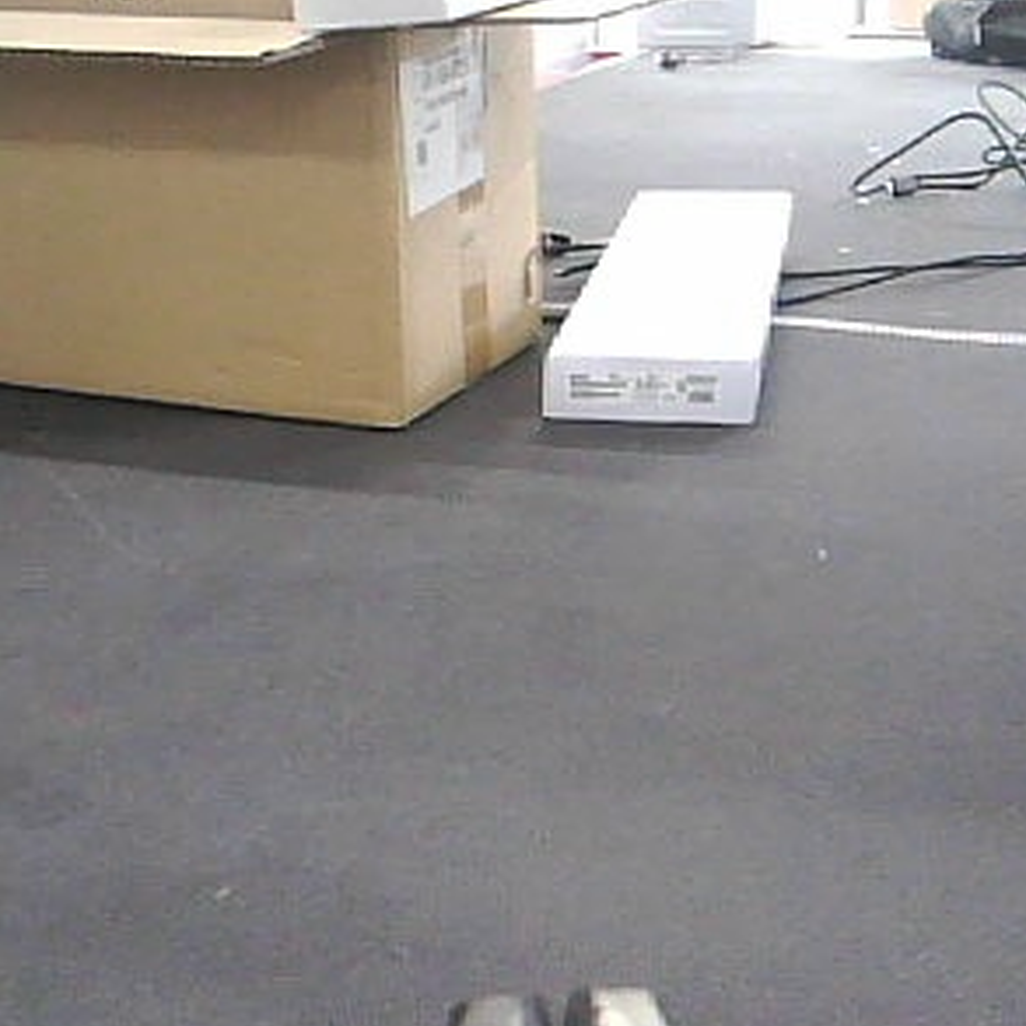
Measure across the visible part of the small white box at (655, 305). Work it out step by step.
Physical size ≈ 13.7 cm
Edges: (578, 303), (770, 310)
Size in the image = √((770 − 578)² + (310 − 303)²) = 192 px
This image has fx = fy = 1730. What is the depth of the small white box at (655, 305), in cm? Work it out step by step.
Depth = focal length × physical size ÷ size in the image = 1730 × 13.7 ÷ 192 = 123.4 cm
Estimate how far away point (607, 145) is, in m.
2.303
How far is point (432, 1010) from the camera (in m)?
0.563
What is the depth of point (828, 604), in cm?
86.2
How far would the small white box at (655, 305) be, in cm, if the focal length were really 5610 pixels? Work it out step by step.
Depth = focal length × physical size ÷ size in the image = 5610 × 13.7 ÷ 192 = 400.3 cm
